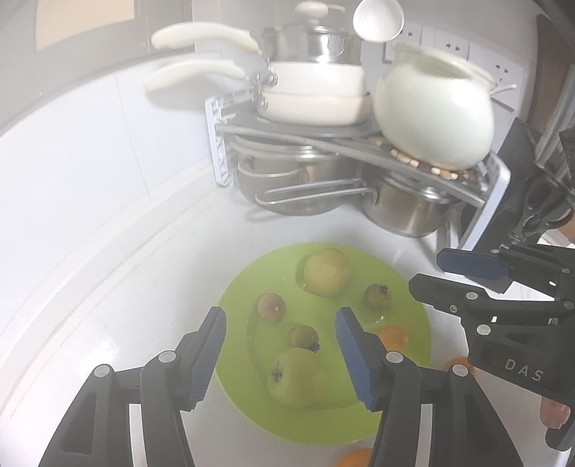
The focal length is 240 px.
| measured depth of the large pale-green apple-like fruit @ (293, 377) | 5.8 inches. |
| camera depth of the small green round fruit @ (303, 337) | 7.5 inches. |
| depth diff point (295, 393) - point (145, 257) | -5.9 inches. |
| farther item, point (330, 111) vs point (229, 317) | Point (330, 111). |
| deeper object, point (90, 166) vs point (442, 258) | Point (90, 166). |
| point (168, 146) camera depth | 12.1 inches. |
